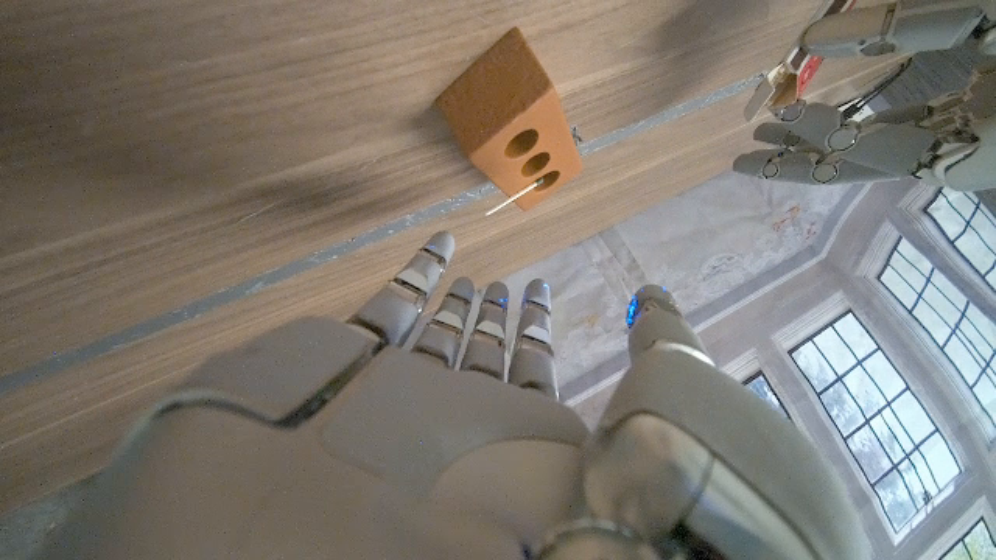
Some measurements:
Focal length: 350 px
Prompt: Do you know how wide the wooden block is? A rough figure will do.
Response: I'd say 5 centimeters.

